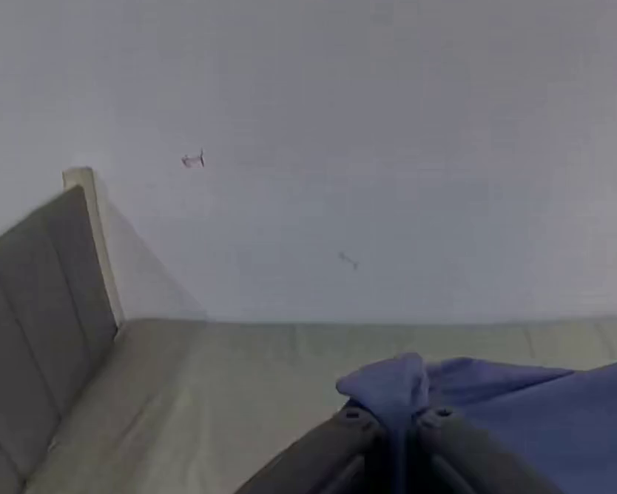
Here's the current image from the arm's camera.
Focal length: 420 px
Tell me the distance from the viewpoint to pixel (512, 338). 90.6 cm
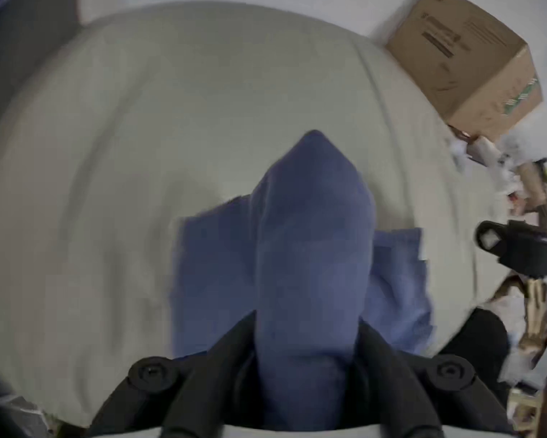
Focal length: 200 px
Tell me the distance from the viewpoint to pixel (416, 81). 59.4 cm
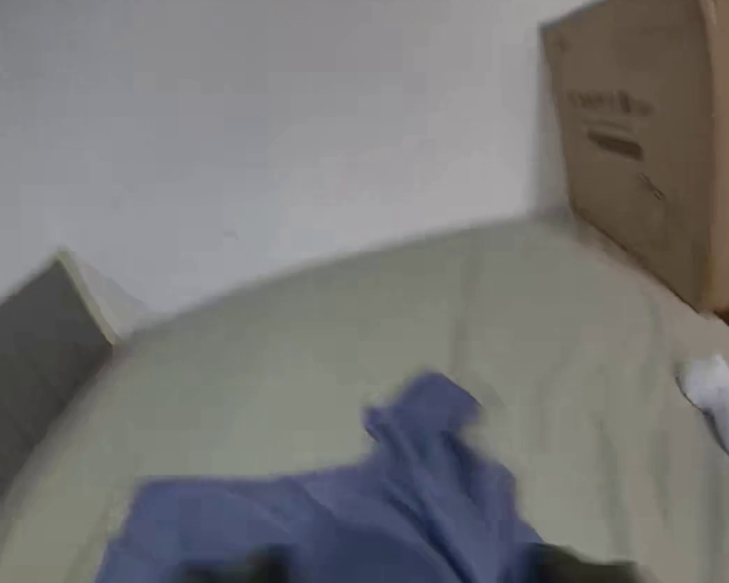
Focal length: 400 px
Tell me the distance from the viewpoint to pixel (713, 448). 26.9 cm
